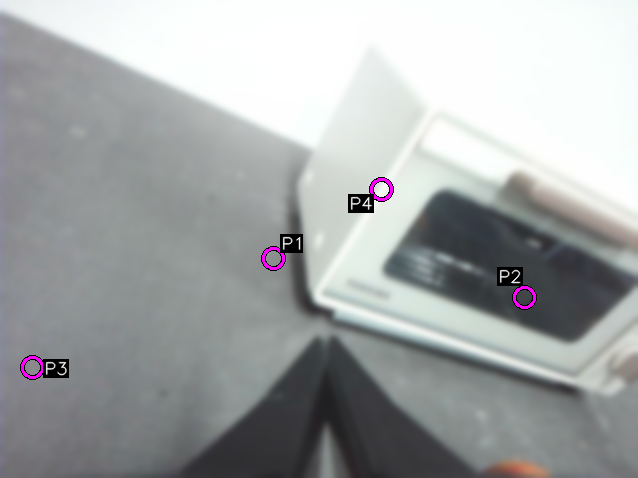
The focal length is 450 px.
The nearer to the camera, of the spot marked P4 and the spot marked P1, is the spot marked P4.
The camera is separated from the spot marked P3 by 10 inches.
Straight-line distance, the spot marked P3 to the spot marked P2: 15 inches.
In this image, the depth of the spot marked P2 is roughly 16 inches.
